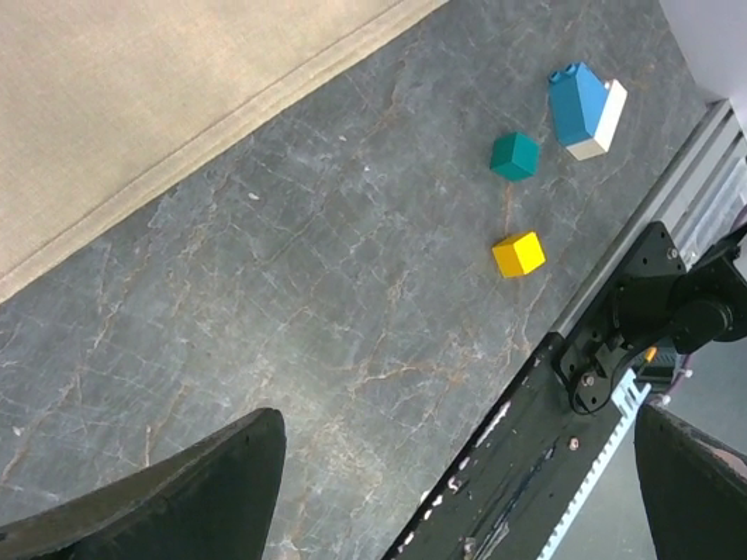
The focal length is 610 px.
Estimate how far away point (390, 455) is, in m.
0.413
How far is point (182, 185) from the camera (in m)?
0.331
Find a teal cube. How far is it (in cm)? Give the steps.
Position in the image: (514, 151)
Opposite edges: (512, 179), (517, 133)
Span in the image = √((517 − 512)² + (179 − 133)²) = 46 px
Physical span ≈ 3.4 cm
Depth = focal length × physical span ÷ span in the image = 610 × 3.4 ÷ 46 = 45.1 cm
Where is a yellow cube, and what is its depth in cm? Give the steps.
Position in the image: (518, 252)
Opposite edges: (497, 264), (541, 246)
Span in the image = √((541 − 497)² + (264 − 246)²) = 48 px
Physical span ≈ 3.6 cm
Depth = focal length × physical span ÷ span in the image = 610 × 3.6 ÷ 48 = 45.8 cm
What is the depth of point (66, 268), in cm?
29.8
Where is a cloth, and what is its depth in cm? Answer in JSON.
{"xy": [49, 106], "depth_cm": 29.3}
